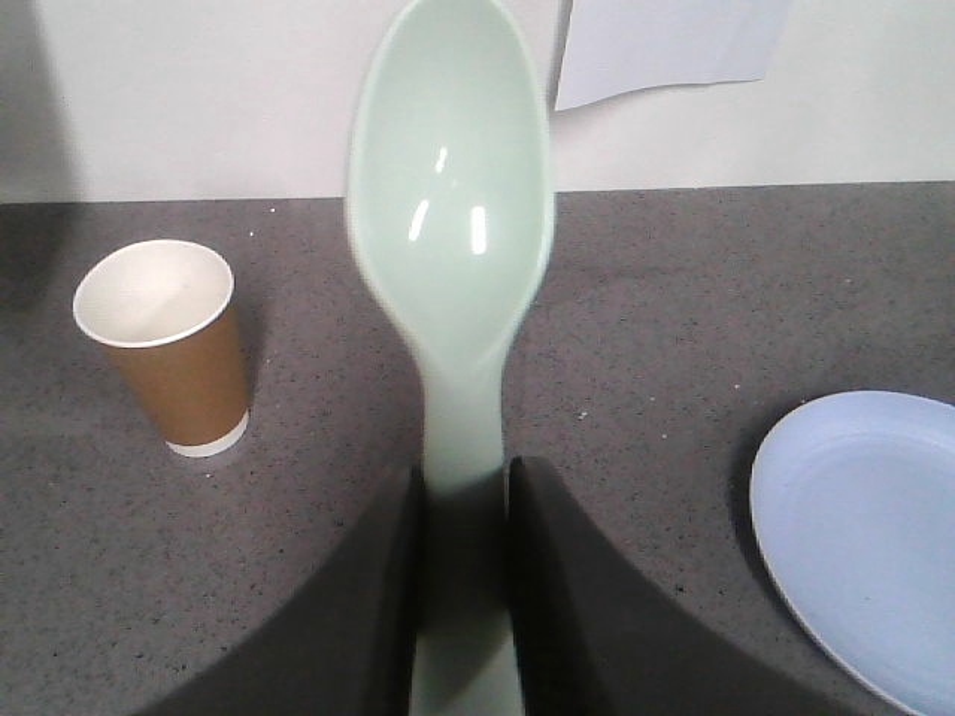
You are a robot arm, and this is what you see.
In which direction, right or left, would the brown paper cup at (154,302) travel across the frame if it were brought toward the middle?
right
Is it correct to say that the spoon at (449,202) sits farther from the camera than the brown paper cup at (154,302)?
no
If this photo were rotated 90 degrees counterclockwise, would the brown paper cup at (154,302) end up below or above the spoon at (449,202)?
below
